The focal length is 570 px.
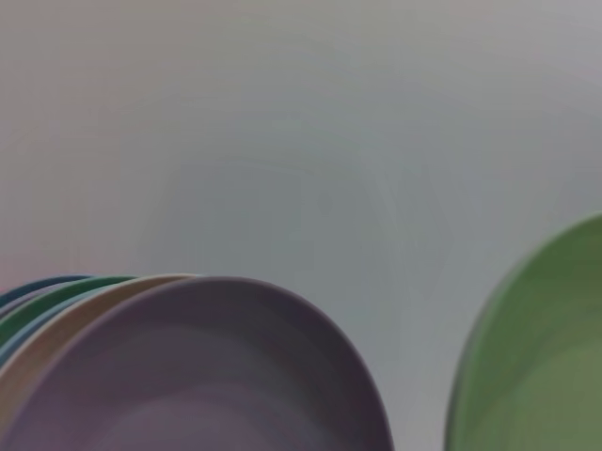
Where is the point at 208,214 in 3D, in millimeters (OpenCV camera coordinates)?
(-67, -10, 442)

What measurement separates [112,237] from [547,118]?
0.396 metres

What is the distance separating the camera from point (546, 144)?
526 millimetres

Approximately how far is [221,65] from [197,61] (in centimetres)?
1.9

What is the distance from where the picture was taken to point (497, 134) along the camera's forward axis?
1.689 feet

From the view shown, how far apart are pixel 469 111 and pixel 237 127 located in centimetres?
21.0

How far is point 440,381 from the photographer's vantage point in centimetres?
47.0

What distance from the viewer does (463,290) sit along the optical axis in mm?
486

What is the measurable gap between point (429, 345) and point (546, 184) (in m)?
0.185

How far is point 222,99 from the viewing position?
1.491 ft

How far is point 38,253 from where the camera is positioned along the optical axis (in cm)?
40.8

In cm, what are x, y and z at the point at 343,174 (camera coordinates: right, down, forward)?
(4.1, -4.5, 47.4)

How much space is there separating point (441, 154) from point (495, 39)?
0.125 meters

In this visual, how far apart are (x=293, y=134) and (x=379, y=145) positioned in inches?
2.98

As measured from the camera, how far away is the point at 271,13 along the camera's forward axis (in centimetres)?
46.8

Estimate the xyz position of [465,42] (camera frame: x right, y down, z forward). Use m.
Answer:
(0.153, -0.167, 0.519)

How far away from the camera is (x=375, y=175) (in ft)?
1.577

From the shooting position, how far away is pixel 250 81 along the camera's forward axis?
46.2cm
